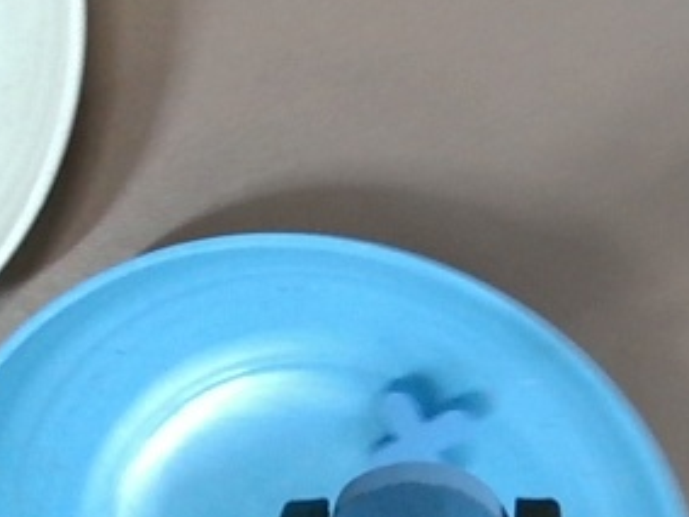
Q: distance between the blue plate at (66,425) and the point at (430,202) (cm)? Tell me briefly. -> Approximately 11.3 cm.
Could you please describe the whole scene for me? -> A round, bright blue dish sits on a plain brownish surface, with a small blue-purple branching object resting in it. Part of a pale, round-edged item shows in the upper left corner. Parts of what is probably the gripper, a rounded blue-grey shape with a dark piece on either side, appear at the bottom edge.
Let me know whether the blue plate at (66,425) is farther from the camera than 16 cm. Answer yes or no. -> Yes.
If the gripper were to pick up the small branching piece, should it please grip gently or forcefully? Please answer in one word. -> Gently
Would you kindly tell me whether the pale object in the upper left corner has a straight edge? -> No, its edge is curved.
